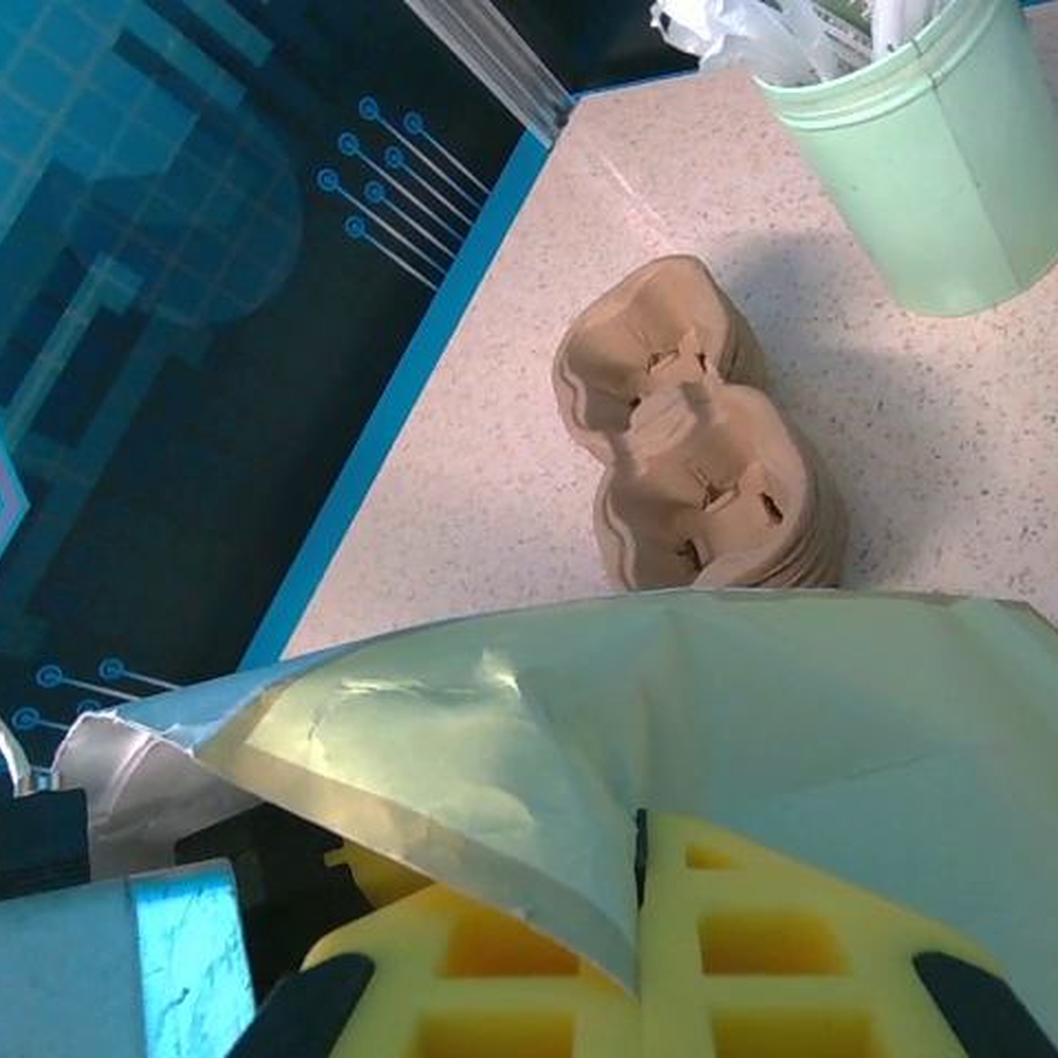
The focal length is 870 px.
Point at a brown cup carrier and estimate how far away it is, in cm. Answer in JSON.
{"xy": [664, 329], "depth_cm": 49.4}
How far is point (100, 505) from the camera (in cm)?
67.2
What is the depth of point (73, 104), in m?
0.60
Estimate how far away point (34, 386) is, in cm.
62.5
